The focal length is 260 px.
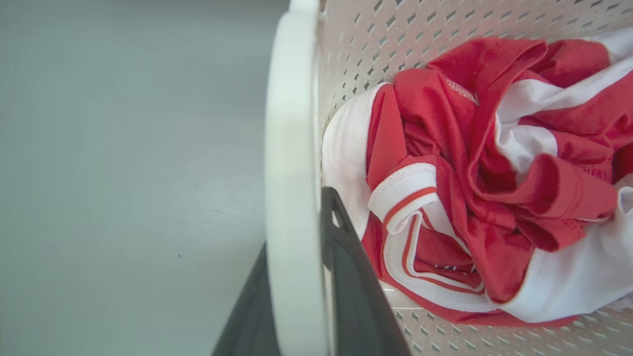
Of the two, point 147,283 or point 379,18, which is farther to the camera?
point 147,283

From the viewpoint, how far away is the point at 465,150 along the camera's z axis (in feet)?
0.545

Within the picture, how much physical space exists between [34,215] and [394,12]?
1.024 feet

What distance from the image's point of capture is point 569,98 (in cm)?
15.3

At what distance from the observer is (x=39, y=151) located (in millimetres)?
204

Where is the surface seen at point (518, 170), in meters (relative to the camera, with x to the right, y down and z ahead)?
(0.123, -0.005, 0.156)

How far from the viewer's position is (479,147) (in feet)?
0.519

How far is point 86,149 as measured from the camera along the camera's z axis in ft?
0.685

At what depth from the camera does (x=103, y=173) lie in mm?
208

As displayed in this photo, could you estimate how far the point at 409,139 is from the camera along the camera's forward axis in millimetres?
174

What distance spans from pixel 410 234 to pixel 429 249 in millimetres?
44

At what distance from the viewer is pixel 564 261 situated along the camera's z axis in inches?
5.96

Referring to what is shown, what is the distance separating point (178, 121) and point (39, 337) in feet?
0.709

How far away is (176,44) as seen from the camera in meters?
0.226

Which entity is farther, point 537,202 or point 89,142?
point 89,142

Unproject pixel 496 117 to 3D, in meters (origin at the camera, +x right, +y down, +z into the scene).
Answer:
(0.112, -0.038, 0.160)

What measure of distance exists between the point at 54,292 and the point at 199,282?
121mm

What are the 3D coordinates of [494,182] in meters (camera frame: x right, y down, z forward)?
(0.115, 0.003, 0.166)

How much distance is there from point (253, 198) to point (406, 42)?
0.530 ft

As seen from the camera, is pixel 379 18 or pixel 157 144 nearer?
pixel 379 18

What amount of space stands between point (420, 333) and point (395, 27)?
0.201 m
